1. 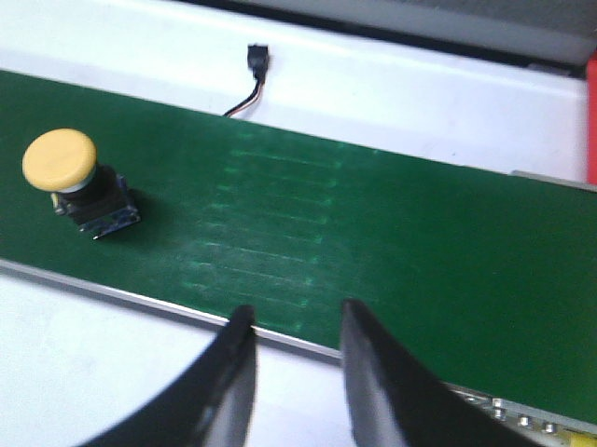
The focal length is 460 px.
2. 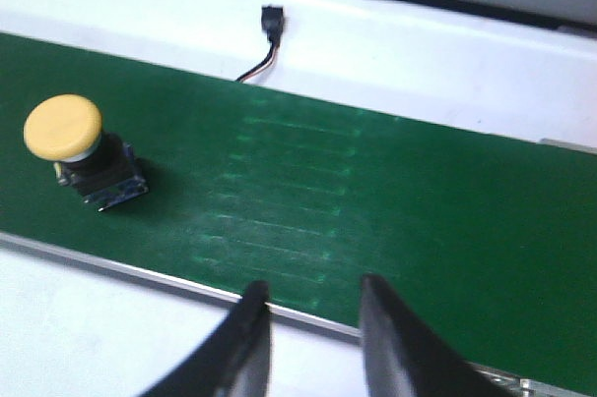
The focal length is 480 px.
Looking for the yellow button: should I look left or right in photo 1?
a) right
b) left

b)

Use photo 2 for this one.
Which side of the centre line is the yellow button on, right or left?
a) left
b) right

a)

